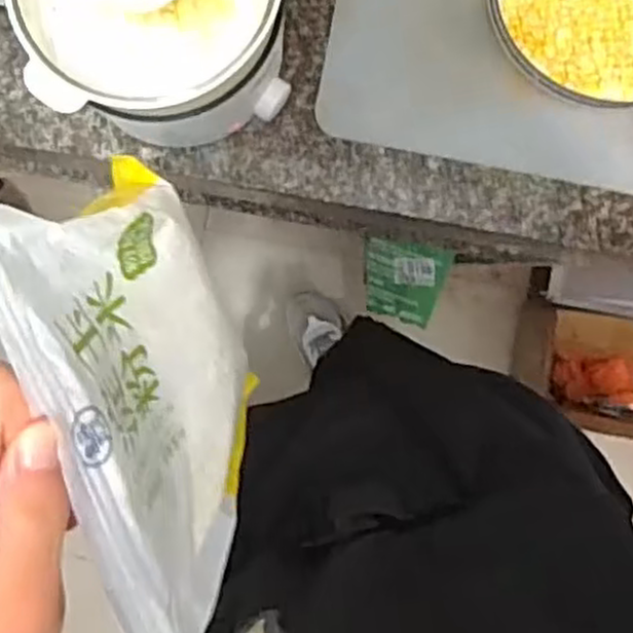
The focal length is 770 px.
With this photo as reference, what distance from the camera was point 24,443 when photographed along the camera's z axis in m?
0.229

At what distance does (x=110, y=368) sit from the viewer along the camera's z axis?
0.278 metres

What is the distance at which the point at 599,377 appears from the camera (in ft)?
4.419

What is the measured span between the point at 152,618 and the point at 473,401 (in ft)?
0.896

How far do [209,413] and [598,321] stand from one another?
109.4 centimetres

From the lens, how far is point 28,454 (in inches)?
9.00

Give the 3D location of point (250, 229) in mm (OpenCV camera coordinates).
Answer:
(-126, -168, 1442)

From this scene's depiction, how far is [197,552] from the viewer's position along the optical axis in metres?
0.308

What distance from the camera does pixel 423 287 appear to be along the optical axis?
1.165 metres

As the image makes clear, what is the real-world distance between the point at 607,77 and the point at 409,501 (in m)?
0.366

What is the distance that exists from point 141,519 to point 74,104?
26.9cm

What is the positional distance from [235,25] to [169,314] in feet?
0.875

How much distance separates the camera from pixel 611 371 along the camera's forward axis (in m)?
1.334

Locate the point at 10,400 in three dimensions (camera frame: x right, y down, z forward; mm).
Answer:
(-88, 23, 225)

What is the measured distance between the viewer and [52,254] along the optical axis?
0.259 m

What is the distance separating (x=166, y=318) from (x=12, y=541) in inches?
4.56

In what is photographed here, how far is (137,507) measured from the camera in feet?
0.866

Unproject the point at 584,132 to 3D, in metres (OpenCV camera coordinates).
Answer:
(0.207, -0.145, 0.597)
